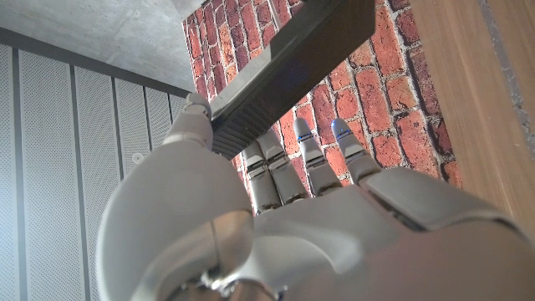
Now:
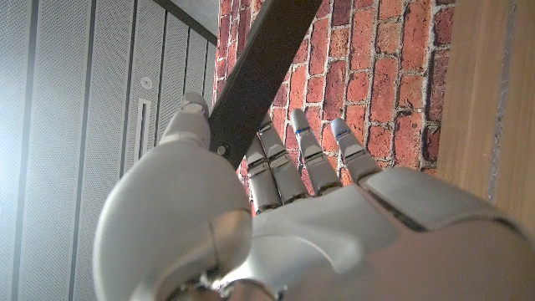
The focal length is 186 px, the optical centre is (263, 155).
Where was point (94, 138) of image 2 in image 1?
[94, 233]
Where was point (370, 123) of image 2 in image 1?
[371, 134]
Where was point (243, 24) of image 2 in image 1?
[219, 79]
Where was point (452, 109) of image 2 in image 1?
[450, 99]
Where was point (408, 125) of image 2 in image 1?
[409, 126]
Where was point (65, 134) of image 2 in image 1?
[64, 239]
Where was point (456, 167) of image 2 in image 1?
[482, 159]
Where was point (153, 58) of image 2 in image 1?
[140, 134]
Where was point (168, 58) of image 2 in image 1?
[154, 128]
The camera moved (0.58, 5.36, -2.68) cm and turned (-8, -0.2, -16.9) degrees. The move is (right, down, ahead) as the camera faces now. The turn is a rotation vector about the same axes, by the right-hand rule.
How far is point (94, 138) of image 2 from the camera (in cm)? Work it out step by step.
Match in image 1: (94, 233)
Lens distortion: small, but non-square pixels can throw off triangulation
Estimated depth ≈ 106.1 cm
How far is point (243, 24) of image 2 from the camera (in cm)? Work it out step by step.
Match in image 1: (219, 79)
Lens distortion: small, but non-square pixels can throw off triangulation
Estimated depth ≈ 82.0 cm
